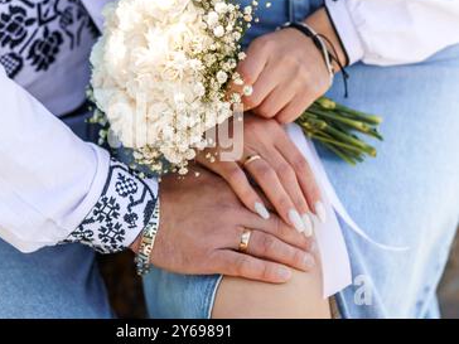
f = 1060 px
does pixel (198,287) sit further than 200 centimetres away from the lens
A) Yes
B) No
B

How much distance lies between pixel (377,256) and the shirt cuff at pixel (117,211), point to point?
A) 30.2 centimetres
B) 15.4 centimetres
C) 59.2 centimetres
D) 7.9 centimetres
A

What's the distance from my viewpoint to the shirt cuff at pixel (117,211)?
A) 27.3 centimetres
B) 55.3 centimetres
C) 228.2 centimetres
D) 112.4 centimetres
D

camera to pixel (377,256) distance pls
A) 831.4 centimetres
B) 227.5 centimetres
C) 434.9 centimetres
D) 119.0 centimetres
D

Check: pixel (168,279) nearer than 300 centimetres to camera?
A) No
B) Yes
B

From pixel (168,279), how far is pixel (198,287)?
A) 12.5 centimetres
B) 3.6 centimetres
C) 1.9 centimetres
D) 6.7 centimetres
D

